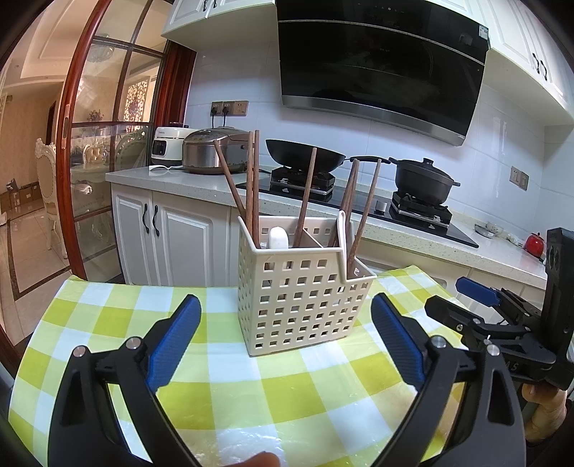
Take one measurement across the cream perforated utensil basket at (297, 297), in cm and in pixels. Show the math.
Physical size ~ 16.3 cm
Edge pixels: (306, 217), (306, 345)
Apparent size = 345 - 217 = 128 px
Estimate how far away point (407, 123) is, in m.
0.811
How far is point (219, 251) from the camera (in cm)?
72.3
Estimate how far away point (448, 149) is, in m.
0.843
